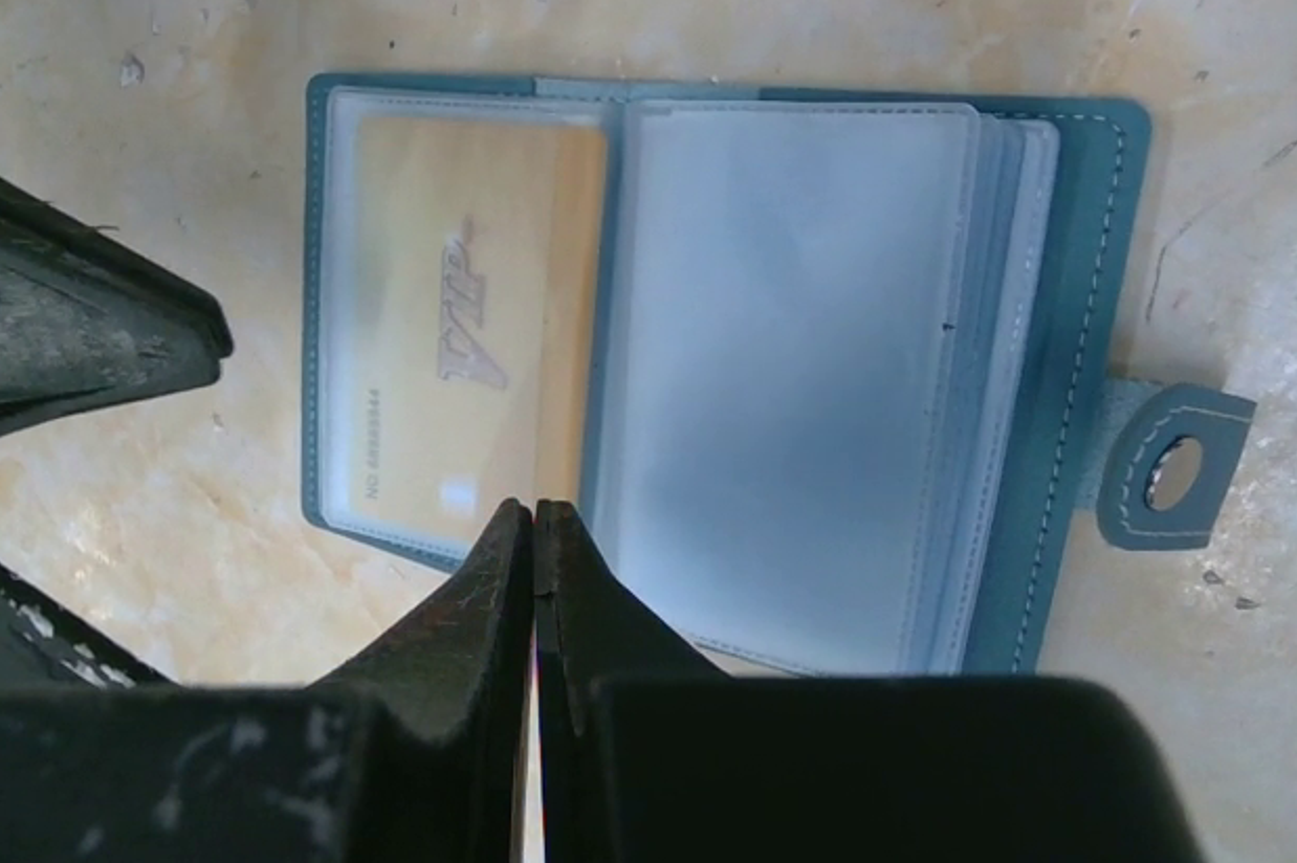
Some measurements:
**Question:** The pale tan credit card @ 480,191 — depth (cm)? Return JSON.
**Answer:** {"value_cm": 18.1}

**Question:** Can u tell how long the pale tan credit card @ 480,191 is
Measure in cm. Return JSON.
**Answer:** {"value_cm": 9.0}

